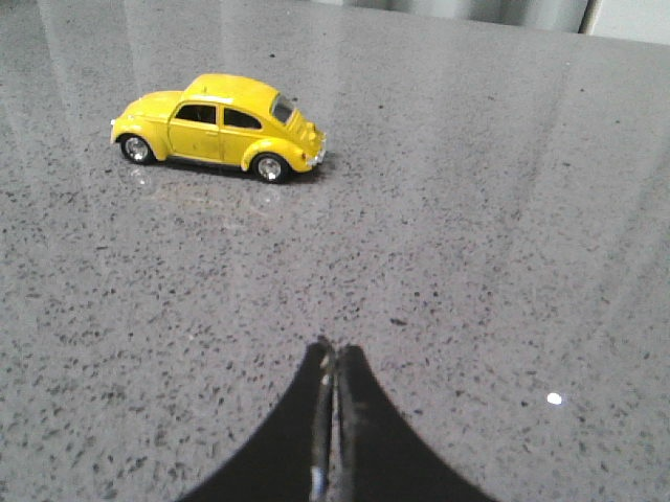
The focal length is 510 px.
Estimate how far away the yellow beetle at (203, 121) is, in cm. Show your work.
Real size: about 10.2 cm
Opposite edges: (124, 110), (324, 139)
Size in pixels = sqrt((324 - 124)^2 + (139 - 110)^2) = 202 px
Distance from the camera = focal length * real size / size in pixels = 510 * 10.2 / 202 = 25.8 cm
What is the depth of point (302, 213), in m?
0.244
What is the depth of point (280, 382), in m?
0.165
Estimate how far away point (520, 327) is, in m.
0.194
